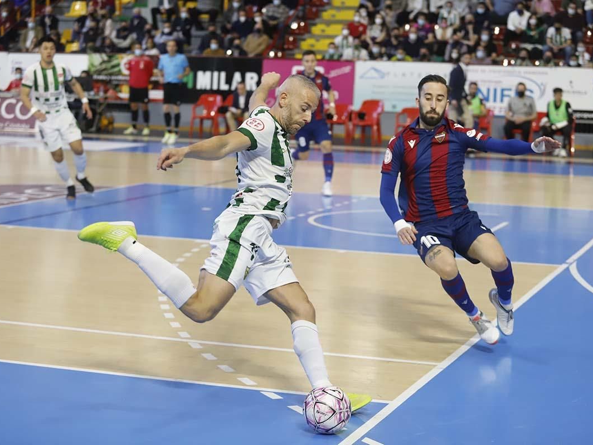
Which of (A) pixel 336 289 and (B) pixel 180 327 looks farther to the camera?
(A) pixel 336 289

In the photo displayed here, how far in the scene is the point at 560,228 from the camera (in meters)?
11.6

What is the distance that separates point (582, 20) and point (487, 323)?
1934 centimetres

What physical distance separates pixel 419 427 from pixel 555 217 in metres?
8.44

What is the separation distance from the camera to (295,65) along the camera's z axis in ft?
79.1

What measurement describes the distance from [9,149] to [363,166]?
7822 mm

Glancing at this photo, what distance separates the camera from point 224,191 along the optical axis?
14.4 metres

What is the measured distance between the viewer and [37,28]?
29.8 metres

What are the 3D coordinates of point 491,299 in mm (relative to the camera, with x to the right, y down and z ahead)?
(1428, 562, 6620)

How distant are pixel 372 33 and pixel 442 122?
19187 millimetres

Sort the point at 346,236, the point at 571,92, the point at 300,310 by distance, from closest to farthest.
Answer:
the point at 300,310 < the point at 346,236 < the point at 571,92

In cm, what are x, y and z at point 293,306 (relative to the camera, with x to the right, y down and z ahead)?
(-1, 46, 487)

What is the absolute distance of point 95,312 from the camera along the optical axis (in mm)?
6928

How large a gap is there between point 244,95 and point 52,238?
46.9 ft

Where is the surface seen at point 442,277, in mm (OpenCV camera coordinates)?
(1004, 381, 6199)

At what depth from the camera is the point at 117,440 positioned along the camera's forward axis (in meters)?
4.36

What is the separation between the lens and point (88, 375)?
5364 mm

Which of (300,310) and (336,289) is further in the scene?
(336,289)

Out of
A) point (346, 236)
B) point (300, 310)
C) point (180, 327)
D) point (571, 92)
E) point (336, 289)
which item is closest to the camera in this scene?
point (300, 310)

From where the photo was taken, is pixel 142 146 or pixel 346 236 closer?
pixel 346 236

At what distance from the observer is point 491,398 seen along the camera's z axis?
16.9ft

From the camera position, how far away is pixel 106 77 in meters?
26.4

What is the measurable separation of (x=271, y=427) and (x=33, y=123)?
831 inches
